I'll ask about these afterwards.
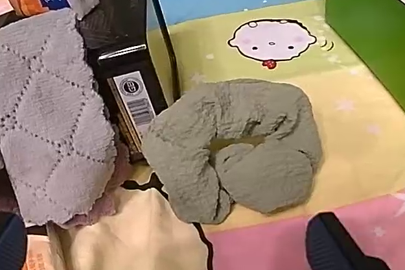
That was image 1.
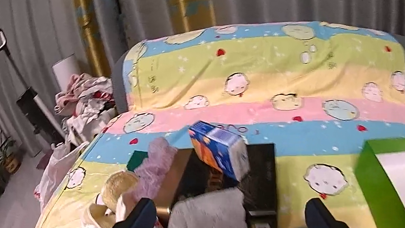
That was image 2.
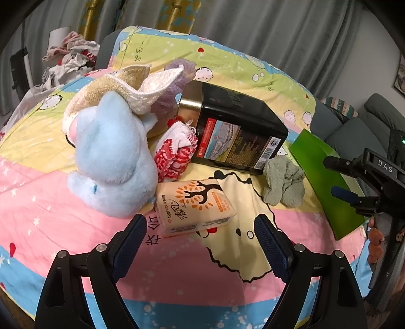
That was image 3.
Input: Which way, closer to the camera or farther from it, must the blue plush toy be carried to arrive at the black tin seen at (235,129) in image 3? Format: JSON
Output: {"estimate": "farther"}
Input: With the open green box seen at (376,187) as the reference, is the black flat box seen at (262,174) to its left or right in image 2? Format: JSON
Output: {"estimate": "left"}
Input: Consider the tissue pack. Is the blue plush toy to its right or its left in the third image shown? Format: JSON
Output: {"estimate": "left"}
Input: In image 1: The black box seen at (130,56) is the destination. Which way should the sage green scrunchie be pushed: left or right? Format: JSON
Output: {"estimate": "left"}
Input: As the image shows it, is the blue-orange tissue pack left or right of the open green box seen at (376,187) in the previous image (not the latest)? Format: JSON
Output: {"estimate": "left"}
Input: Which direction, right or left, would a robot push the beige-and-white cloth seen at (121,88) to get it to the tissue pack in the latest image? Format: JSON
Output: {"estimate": "right"}
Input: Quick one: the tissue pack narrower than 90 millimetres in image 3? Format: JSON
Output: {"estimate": true}
